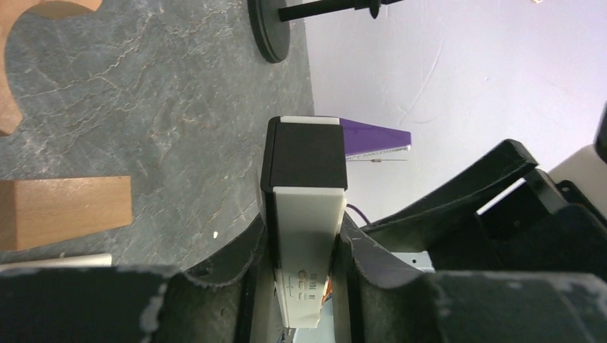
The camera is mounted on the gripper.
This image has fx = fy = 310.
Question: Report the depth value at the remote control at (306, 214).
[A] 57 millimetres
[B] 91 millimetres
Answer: [B]

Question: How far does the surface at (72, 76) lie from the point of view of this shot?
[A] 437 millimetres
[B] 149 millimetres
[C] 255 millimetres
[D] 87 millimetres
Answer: [B]

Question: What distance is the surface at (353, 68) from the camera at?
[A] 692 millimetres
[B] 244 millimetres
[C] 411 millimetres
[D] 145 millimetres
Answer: [A]

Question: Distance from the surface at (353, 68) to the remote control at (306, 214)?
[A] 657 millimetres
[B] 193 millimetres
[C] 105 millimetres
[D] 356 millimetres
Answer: [A]

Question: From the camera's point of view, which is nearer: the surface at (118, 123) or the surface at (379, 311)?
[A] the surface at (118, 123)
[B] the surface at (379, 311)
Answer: [B]

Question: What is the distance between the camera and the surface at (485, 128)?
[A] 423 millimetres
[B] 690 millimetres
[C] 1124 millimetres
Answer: [B]

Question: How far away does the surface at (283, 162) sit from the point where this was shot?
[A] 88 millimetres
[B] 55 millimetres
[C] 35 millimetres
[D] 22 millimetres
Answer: [A]

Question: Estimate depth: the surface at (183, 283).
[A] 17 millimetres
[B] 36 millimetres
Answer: [B]

